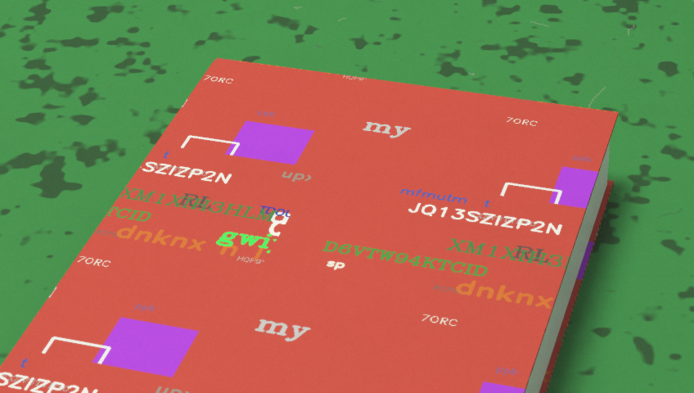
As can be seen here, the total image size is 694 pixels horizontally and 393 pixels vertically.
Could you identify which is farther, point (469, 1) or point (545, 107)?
point (469, 1)

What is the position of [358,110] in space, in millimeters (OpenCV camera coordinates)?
(3, -24, 499)

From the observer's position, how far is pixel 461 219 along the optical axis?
456 millimetres

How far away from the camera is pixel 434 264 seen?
442mm

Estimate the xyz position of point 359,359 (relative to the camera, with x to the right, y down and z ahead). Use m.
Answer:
(0.003, 0.037, 0.413)

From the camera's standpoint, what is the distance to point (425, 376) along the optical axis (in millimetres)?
408

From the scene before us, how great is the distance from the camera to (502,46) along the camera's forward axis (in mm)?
572

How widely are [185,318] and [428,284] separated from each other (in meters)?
0.059

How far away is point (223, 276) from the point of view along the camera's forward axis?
1.445 feet

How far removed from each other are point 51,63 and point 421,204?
163 mm

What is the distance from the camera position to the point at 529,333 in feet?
1.375

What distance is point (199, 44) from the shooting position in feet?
1.899

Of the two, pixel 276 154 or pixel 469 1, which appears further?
pixel 469 1

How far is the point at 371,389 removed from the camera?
405mm

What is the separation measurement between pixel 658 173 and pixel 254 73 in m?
0.119

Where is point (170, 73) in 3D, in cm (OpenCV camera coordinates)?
(-5.5, -3.9, 56.5)

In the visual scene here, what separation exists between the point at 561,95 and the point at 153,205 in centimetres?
14.5

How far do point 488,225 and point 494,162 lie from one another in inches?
1.11

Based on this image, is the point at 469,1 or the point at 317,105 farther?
the point at 469,1

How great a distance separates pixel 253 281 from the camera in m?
0.438

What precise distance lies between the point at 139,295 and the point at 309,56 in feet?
0.514
